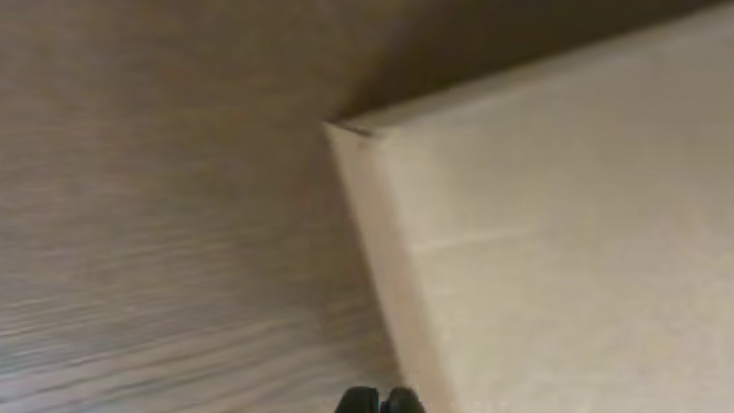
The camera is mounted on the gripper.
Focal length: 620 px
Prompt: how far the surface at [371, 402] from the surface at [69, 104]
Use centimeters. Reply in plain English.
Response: It comes to 18.0 cm.

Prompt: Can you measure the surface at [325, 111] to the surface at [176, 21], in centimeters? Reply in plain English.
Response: Around 6.1 cm.

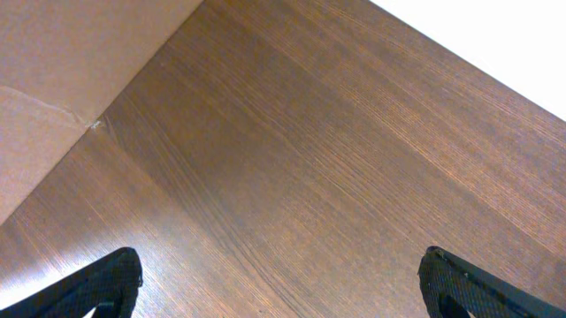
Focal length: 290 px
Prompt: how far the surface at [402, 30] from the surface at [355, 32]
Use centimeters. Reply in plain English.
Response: It comes to 6.9 cm.

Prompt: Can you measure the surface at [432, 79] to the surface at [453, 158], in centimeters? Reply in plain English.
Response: Around 11.7 cm.

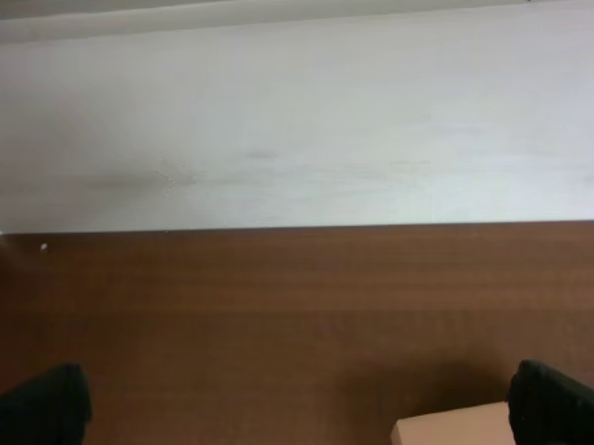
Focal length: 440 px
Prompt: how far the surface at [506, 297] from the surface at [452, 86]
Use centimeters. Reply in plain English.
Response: It comes to 31.7 cm.

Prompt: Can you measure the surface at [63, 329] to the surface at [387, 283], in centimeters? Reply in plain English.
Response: Around 50.1 cm.

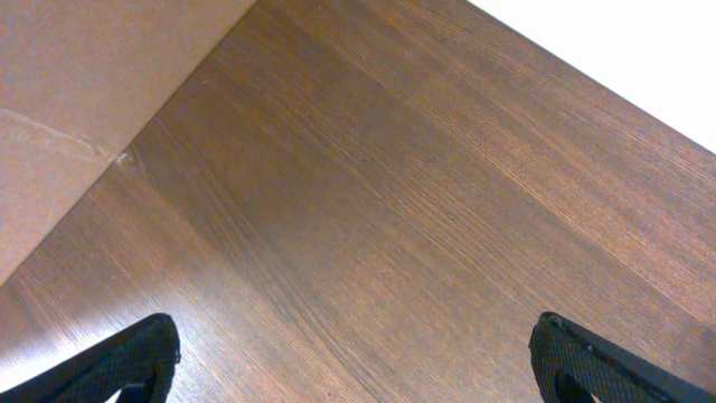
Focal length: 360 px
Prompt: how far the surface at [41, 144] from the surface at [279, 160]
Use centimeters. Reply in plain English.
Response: It comes to 25.1 cm.

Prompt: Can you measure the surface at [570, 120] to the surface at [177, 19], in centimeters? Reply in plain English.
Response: Around 46.4 cm.

